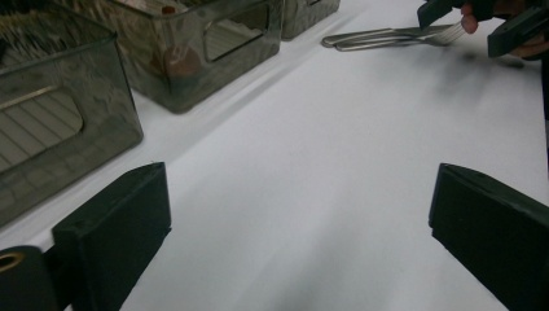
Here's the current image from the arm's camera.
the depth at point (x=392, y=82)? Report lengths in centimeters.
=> 29.3 cm
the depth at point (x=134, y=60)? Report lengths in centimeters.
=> 21.3 cm
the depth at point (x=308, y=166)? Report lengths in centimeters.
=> 20.4 cm
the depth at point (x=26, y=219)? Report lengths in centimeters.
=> 15.8 cm
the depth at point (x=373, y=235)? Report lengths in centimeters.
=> 17.2 cm
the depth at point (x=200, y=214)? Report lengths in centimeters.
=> 17.0 cm
